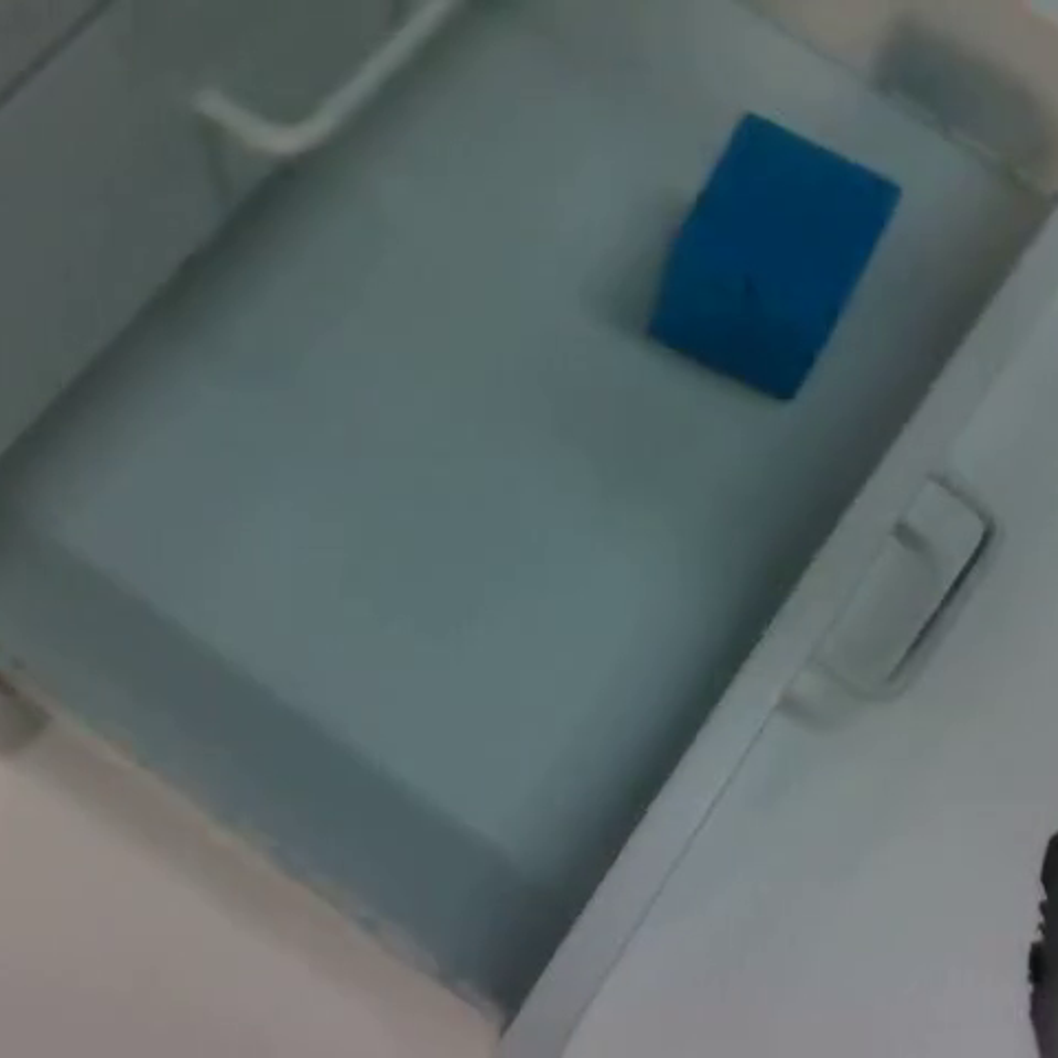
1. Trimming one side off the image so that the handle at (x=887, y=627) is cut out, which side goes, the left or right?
right
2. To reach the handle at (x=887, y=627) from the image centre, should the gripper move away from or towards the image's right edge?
towards
